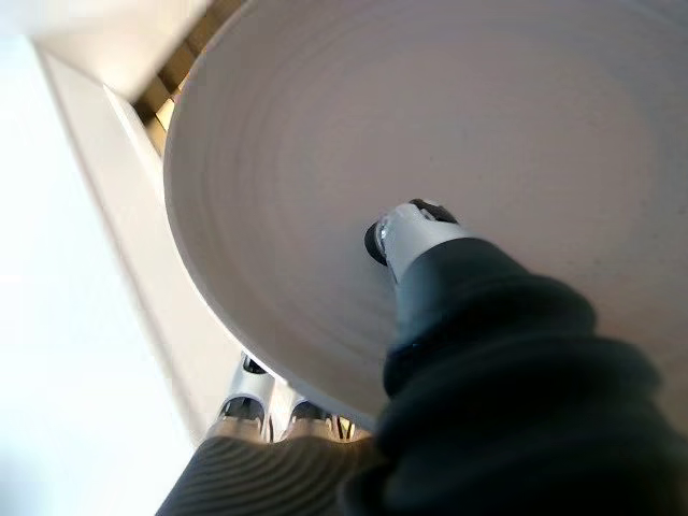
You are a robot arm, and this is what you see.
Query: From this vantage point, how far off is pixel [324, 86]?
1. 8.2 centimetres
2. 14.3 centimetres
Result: 2. 14.3 centimetres
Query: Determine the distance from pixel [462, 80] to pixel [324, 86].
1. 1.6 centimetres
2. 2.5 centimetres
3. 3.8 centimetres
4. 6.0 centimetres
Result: 4. 6.0 centimetres
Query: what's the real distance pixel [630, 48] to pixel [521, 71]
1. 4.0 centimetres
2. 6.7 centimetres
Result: 1. 4.0 centimetres
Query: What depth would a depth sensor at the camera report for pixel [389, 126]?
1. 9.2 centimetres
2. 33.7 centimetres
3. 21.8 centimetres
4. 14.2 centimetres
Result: 4. 14.2 centimetres
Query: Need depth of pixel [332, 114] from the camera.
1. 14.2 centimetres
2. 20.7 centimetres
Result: 1. 14.2 centimetres
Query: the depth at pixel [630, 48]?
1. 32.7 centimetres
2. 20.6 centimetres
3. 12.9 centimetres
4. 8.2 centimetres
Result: 3. 12.9 centimetres
